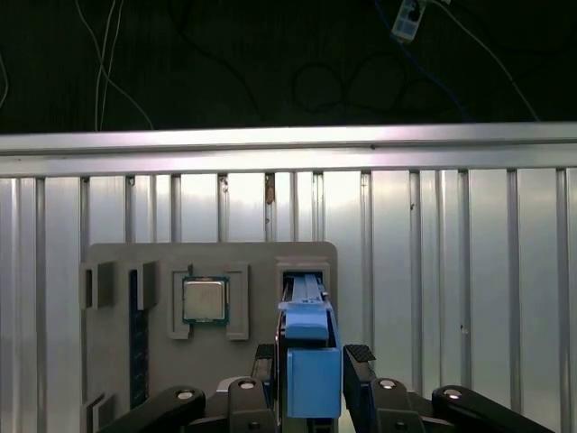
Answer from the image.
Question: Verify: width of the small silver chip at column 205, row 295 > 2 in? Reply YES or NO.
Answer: NO

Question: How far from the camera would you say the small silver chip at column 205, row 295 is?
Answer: 0.277 m.

